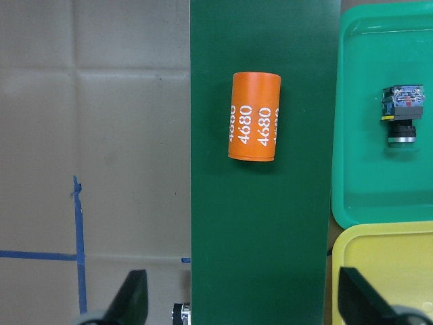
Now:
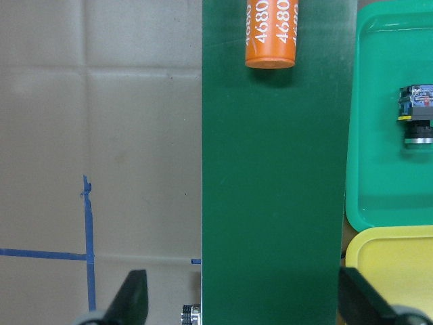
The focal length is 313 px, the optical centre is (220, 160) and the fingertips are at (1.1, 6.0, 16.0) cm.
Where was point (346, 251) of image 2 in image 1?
[332, 248]
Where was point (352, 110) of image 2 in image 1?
[337, 110]
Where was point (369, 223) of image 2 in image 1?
[355, 220]
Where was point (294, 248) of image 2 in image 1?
[282, 247]
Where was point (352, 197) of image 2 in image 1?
[337, 195]
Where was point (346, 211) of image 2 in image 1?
[332, 209]
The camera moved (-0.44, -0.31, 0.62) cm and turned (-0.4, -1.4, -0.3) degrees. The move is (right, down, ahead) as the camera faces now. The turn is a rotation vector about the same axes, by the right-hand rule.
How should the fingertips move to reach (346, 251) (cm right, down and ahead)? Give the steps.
Same point in image 1: (332, 248)
Lens distortion: small
Corrected for the turn = (332, 248) rotated by (0.4, 1.4, 0.3) degrees = (340, 247)
Parallax in x = 340 − 346 = -6 px, too small to triangulate
Depth by eye ≈ 37.1 cm
Right of the camera = (x − centre x) × depth / focal length = (346 − 220) × 37.1 / 313 = 14.9 cm
Down from the camera = (y − centre y) × depth / focal length = (251 − 160) × 37.1 / 313 = 10.8 cm
From the fingertips = (right, down, depth) − fingertips = (14.9, 10.8, 37.1) − (1.1, 6.0, 16.0) = (13.8, 4.8, 21.1) cm
Between the fingers? no
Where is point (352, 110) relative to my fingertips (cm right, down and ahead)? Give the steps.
Same point in image 1: (337, 110)
Lens distortion: small
Corrected for the turn = (337, 110) rotated by (0.4, 1.4, 0.3) degrees = (346, 108)
Parallax in x = 346 − 352 = -6 px, too small to triangulate
Depth by eye ≈ 35.0 cm
Right of the camera = (x − centre x) × depth / focal length = (352 − 220) × 35.0 / 313 = 14.8 cm
Down from the camera = (y − centre y) × depth / focal length = (110 − 160) × 35.0 / 313 = -5.6 cm
From the fingertips = (right, down, depth) − fingertips = (14.8, -5.6, 35.0) − (1.1, 6.0, 16.0) = (13.7, -11.6, 19.0) cm
Between the fingers? no
